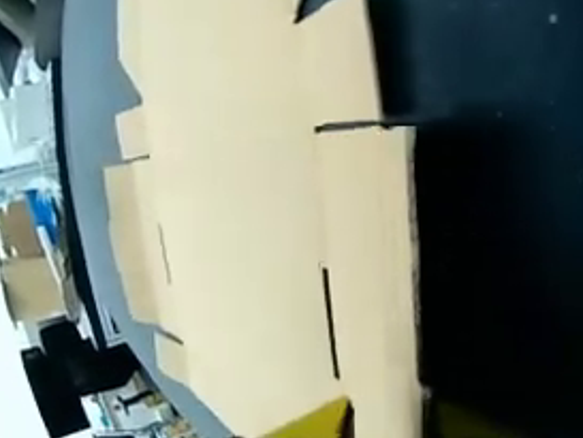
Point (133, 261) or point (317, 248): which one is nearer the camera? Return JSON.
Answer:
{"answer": "point (317, 248)"}
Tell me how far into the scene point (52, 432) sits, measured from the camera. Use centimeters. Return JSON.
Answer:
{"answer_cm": 251.8}
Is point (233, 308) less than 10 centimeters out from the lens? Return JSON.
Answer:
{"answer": false}
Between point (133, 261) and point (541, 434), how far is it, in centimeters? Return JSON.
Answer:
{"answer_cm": 34.3}
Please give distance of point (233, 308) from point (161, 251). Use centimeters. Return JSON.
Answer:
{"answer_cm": 11.6}
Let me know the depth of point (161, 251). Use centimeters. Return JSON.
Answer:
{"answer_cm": 32.4}
